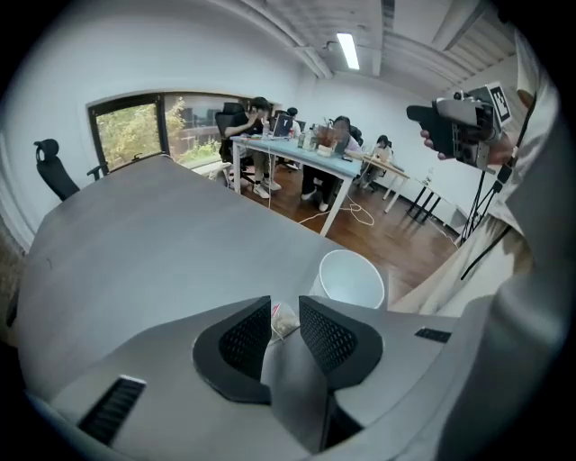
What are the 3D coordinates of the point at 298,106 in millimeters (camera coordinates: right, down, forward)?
(379, -3290, 2980)

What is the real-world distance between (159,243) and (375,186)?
3.928 m

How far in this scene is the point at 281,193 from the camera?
6.293 ft

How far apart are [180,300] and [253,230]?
0.585 feet

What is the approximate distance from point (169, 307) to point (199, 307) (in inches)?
1.75

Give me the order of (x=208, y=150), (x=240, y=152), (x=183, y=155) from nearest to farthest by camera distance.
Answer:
(x=240, y=152)
(x=183, y=155)
(x=208, y=150)

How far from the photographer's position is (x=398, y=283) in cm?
110.0

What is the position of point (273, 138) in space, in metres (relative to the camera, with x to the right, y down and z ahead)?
(-0.112, -0.882, 1.206)

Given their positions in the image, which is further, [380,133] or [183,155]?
[380,133]

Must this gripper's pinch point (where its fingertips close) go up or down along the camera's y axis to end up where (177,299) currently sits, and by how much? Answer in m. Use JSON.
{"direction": "down", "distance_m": 0.048}

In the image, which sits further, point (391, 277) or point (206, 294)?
point (391, 277)

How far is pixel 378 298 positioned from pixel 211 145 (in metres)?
2.804

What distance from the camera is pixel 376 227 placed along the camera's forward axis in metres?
1.743

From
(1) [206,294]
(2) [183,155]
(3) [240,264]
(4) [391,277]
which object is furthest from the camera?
(2) [183,155]

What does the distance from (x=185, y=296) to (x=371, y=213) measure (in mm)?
2441

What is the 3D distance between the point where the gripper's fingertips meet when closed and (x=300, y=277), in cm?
10.8

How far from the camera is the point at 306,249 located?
25.9 centimetres

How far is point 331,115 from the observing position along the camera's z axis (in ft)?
9.201

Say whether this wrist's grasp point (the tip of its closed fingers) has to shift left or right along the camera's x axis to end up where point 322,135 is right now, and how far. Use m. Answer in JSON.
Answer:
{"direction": "right", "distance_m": 0.276}

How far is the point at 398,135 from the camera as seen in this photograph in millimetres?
2319

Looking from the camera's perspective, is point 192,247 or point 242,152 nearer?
point 192,247

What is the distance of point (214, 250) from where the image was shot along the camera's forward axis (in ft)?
0.723

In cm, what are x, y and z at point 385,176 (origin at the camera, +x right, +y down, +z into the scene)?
(268.6, -133.1, 299.8)

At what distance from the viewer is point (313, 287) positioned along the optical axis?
14.5cm

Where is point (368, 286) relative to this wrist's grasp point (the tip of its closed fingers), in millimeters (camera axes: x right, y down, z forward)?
(93, 19, 30)

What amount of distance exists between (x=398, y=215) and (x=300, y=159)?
245.6 cm

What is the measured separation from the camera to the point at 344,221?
1685 millimetres
